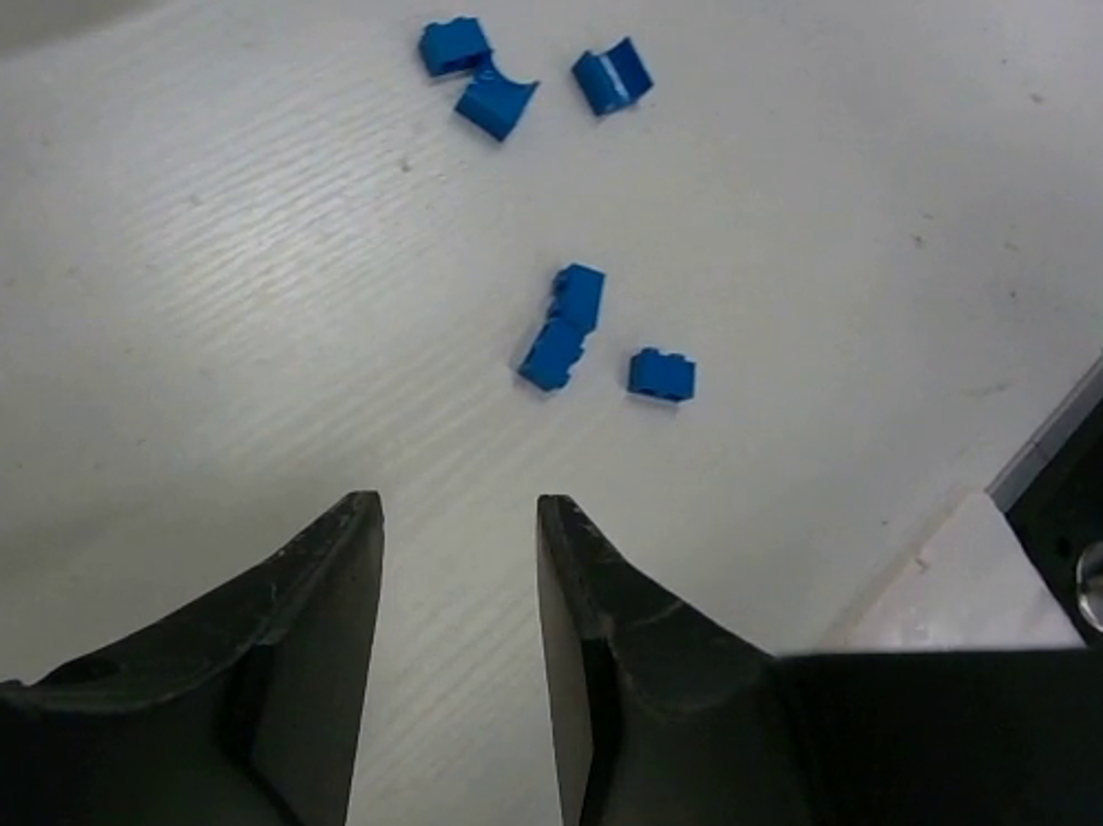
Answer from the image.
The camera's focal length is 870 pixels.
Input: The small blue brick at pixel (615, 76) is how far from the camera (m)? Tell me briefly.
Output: Approximately 0.237 metres.
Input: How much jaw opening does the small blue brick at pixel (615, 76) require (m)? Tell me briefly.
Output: About 0.018 metres across.
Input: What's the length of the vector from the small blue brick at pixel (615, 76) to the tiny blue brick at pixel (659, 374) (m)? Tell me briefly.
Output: Somewhere around 0.084 metres.
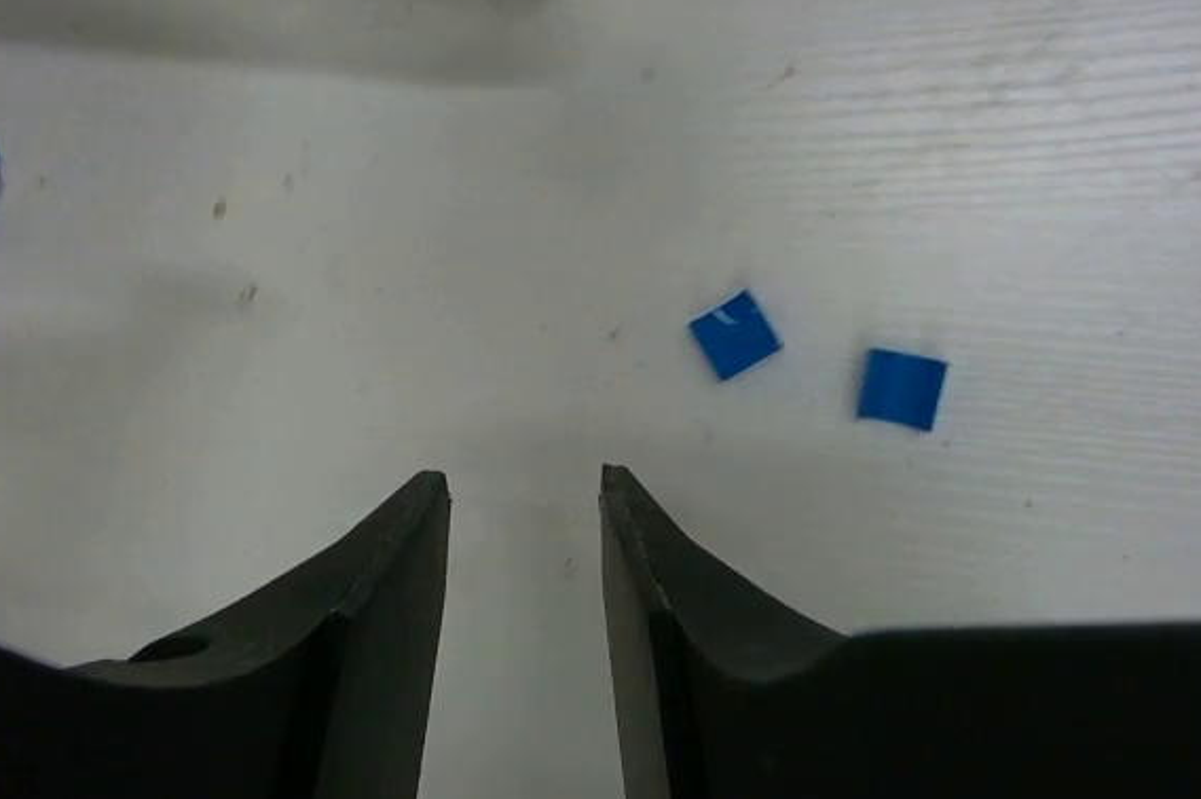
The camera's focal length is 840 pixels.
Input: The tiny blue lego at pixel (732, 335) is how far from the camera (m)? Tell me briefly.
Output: Approximately 0.191 metres.
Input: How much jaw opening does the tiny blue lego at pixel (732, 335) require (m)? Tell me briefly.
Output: About 0.016 metres across.
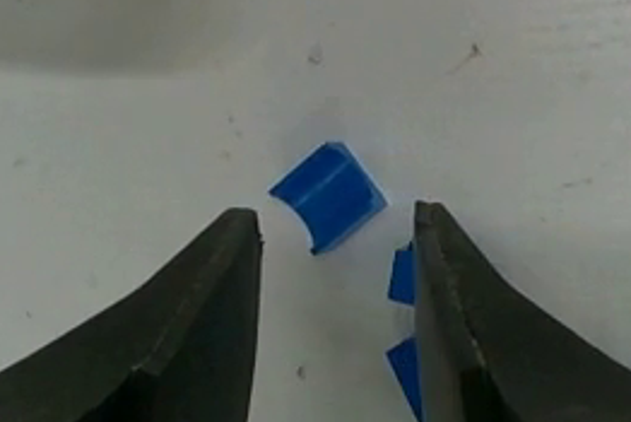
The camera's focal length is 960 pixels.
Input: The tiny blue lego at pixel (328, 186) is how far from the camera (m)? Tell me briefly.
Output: Approximately 0.184 metres.
